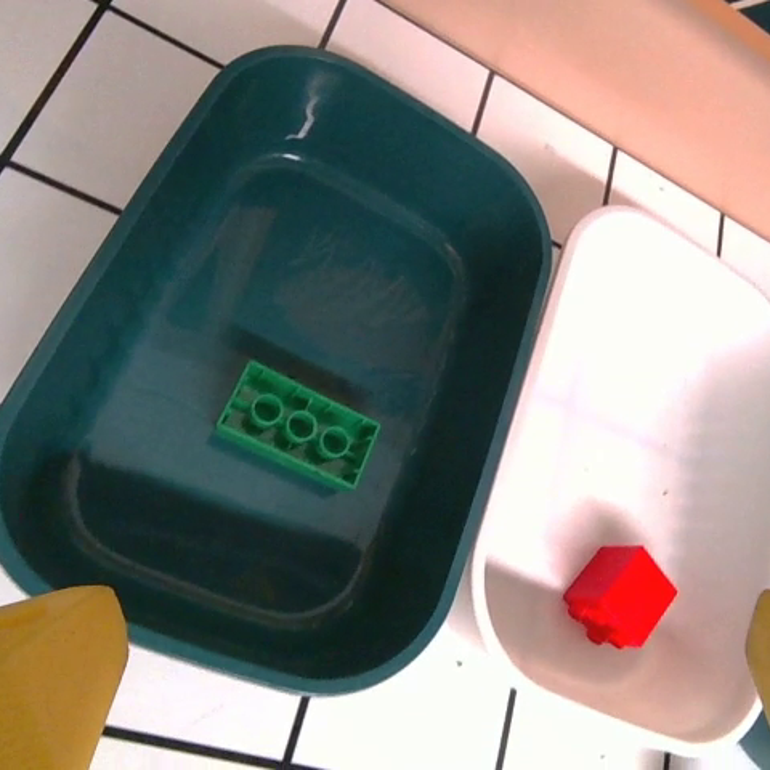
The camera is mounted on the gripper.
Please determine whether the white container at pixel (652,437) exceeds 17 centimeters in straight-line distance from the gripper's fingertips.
Yes
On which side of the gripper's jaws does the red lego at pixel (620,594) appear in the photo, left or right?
right
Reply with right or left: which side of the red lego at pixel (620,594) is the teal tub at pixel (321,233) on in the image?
left
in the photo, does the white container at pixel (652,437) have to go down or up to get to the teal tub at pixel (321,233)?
up
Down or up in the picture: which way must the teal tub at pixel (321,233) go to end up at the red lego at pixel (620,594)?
down
